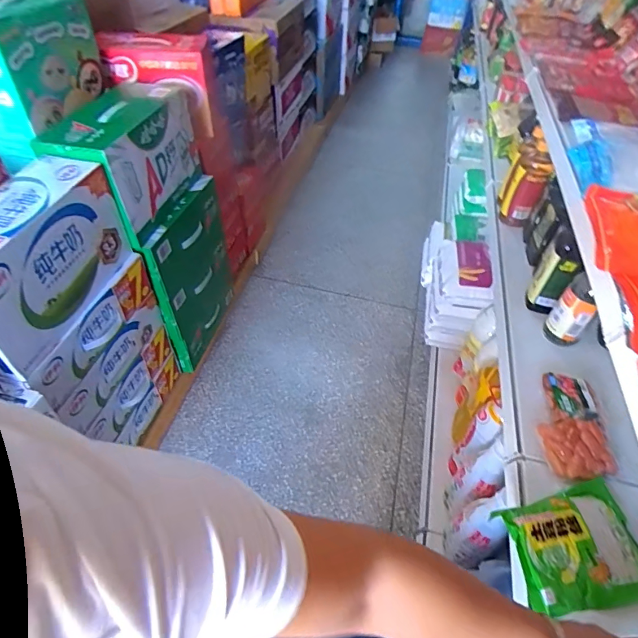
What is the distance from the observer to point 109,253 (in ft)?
2.88

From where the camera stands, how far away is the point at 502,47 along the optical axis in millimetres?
2024

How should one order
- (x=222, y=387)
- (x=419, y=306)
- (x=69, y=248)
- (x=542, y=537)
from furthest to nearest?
1. (x=419, y=306)
2. (x=222, y=387)
3. (x=69, y=248)
4. (x=542, y=537)

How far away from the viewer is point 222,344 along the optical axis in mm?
1502

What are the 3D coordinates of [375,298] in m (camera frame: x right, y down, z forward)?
(0.216, -0.076, 1.648)

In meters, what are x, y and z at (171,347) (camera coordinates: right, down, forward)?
(-0.412, 0.080, 1.214)

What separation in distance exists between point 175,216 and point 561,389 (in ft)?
3.03

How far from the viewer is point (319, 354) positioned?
1458mm

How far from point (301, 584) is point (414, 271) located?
1626 mm

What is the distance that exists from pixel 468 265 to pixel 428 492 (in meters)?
0.62

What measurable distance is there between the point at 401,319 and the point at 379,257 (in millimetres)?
407

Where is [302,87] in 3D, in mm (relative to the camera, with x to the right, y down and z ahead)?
(-91, -1268, 2378)

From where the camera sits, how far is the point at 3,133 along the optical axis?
0.89 m

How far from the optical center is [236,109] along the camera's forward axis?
156.7 centimetres

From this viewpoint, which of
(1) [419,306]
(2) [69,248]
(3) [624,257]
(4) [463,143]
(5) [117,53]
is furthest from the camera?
(4) [463,143]

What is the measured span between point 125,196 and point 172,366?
1.676ft

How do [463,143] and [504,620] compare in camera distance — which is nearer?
[504,620]

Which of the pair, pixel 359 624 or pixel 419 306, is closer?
pixel 359 624

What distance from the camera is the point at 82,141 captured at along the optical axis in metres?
0.82

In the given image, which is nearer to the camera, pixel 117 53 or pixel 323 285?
pixel 117 53

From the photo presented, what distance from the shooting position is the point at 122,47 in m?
1.07

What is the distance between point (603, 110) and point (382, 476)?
0.98 m

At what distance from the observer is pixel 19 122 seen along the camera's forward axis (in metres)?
0.84
